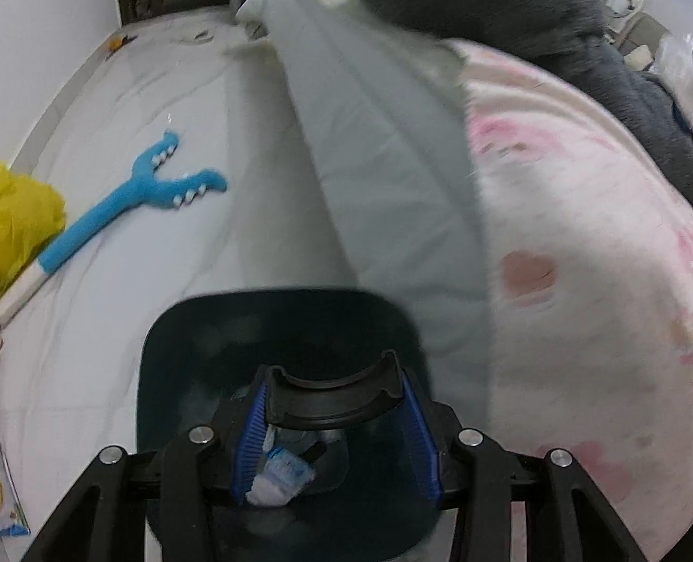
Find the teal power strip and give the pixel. Not in frame
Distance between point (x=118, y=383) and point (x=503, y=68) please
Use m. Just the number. 0.642
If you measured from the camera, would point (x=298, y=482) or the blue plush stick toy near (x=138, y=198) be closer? point (x=298, y=482)
